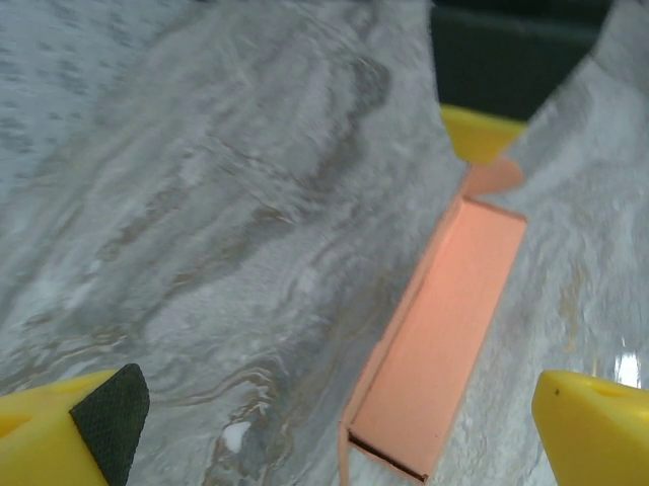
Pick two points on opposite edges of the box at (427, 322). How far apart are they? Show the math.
Physical size ≈ 4.4 cm
Edges: (396, 311), (482, 343)
Size in pixels = √((482 - 396)² + (343 - 311)²) = 92 px
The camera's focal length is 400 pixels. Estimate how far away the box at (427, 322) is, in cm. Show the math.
Depth = focal length · physical size / size in pixels = 400 · 4.4 / 92 = 19.1 cm
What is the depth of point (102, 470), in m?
0.08
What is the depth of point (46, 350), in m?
0.36
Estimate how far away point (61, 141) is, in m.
0.53
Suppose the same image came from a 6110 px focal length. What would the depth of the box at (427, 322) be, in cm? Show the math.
Depth = focal length · physical size / size in pixels = 6110 · 4.4 / 92 = 292.2 cm
